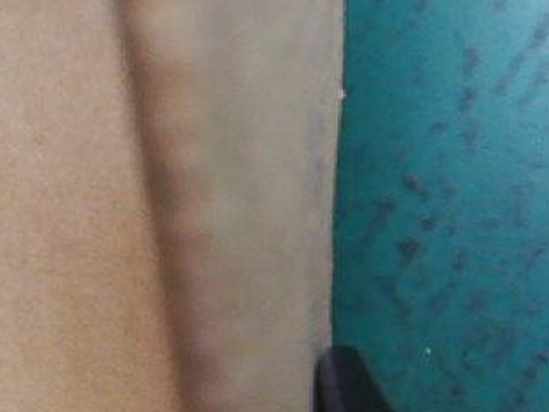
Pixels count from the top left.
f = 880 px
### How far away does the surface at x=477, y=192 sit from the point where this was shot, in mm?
166 mm

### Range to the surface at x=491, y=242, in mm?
165 mm

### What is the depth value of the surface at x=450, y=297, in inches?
6.6 in

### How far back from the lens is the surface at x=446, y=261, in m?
0.169 m

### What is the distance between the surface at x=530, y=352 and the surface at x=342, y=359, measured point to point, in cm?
6.3 cm

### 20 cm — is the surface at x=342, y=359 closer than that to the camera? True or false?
true

